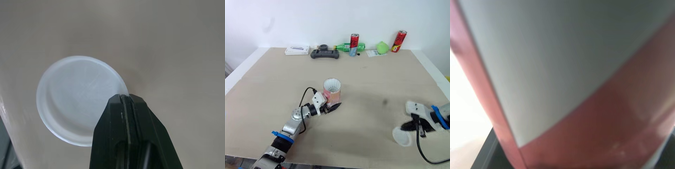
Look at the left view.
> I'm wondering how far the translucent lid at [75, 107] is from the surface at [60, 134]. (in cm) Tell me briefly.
Around 2.2 cm.
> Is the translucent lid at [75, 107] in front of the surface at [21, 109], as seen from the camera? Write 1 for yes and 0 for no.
1
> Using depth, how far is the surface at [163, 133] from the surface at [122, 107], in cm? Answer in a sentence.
The distance is about 2.2 cm.
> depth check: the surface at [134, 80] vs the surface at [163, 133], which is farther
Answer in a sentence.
I'd go with the surface at [134, 80].
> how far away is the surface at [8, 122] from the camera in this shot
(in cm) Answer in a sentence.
The camera is 16.1 cm from the surface at [8, 122].
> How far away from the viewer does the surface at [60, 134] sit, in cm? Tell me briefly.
Approximately 10.2 cm.
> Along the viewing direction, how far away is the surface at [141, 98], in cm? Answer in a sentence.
It's roughly 8.1 cm from the lens.
